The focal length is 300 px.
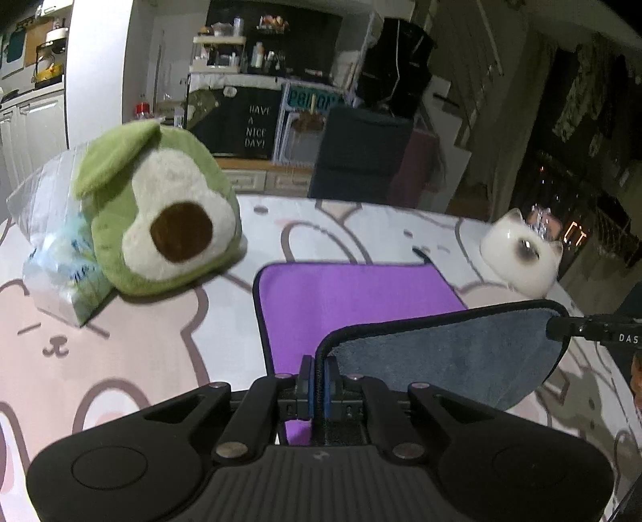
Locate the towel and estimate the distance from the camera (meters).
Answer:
[353,293], 0.364 meters

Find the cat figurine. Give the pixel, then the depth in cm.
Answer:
(522, 257), 45.2 cm

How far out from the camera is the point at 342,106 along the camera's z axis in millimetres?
944

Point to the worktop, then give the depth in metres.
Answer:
(120, 361), 0.231 metres

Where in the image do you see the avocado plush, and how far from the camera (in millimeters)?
[161, 225], 257 millimeters

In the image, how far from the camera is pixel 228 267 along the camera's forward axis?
357 millimetres

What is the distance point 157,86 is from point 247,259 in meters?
2.166

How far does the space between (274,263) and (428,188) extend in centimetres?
230.7

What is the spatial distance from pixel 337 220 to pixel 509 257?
1.068 feet

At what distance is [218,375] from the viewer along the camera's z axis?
0.253m

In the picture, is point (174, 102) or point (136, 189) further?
point (174, 102)

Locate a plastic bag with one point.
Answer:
[52, 257]

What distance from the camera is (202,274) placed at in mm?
322

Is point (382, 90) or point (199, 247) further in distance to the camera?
point (382, 90)

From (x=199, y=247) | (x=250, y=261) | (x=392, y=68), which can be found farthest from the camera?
(x=392, y=68)

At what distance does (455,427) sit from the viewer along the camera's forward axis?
6.6 cm

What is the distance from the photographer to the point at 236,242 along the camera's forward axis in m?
0.345

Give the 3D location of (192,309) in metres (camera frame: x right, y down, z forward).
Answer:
(-0.134, 0.017, 0.297)

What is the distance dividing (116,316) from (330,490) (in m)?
0.307

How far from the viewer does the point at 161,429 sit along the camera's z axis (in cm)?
6.3

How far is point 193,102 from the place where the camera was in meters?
1.489

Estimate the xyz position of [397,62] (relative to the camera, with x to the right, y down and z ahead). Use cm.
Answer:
(49.1, -145.2, 142.6)
